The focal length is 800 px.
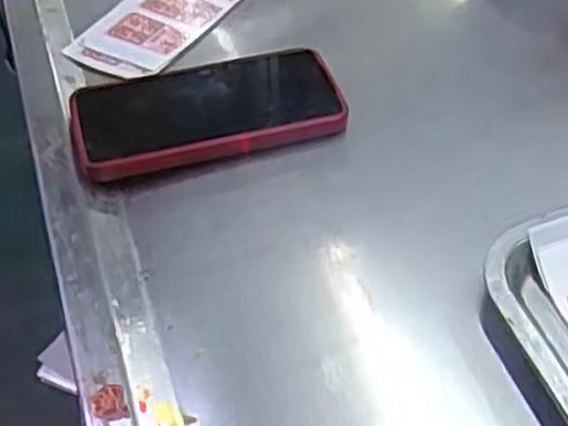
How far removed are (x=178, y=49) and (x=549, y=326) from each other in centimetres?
32.8

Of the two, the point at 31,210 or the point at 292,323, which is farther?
the point at 31,210

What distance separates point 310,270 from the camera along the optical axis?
43.6cm

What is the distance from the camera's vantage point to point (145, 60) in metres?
0.574

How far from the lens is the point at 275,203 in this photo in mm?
470

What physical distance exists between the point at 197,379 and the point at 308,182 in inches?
5.80

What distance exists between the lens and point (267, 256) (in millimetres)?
444

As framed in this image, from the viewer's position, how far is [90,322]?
41.3 centimetres

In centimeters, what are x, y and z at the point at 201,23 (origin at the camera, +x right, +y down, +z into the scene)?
(-6.2, -14.2, 61.2)

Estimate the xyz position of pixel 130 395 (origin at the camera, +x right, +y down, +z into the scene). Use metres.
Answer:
(-0.074, 0.088, 0.383)

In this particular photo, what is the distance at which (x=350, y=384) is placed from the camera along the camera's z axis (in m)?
0.387

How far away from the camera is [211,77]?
53.6 centimetres

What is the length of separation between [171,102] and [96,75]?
0.075m

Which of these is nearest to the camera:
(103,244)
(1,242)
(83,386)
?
(83,386)

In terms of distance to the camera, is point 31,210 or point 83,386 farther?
point 31,210

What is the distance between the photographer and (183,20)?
2.056 ft

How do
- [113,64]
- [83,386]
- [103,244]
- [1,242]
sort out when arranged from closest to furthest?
[83,386]
[103,244]
[113,64]
[1,242]

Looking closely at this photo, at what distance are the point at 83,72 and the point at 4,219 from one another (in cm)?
97.9

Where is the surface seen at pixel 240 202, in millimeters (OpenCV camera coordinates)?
(-25, -6, 471)

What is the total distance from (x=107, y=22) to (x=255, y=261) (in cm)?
27.9

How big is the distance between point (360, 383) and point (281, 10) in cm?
74.3

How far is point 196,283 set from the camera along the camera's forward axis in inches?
17.18

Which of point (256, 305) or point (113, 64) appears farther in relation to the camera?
point (113, 64)
